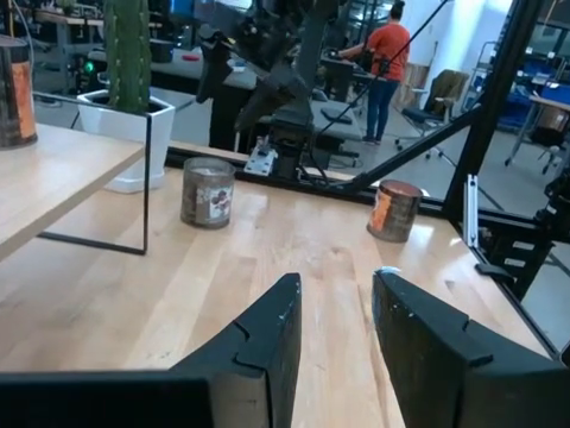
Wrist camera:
What depth would a depth sensor at the camera report for the point at <448, 397>, in centimetres? Round it. Leave out the unit. Answer: 6
the depth at the point at <290, 232>, in centimetres? Round it. Leave out the unit. Answer: 63
Camera-to-point at <177, 71> range, in centimetres? Round it. Leave out the unit. Answer: 108
Can you tell me which is farther away, the point at <39, 48> or the point at <77, 175>? Answer: point at <39, 48>
what is distance of the point at <187, 351> to the camera
I need it in centimetres. Round it. Leave out the unit. Answer: 37
does the point at <500, 323> exceed 120 centimetres in distance from the camera
(Y/N) Answer: N.
how far apart the point at <77, 175> and the point at <39, 48>
I need it in centimetres. Round it. Leave out the unit. Answer: 436
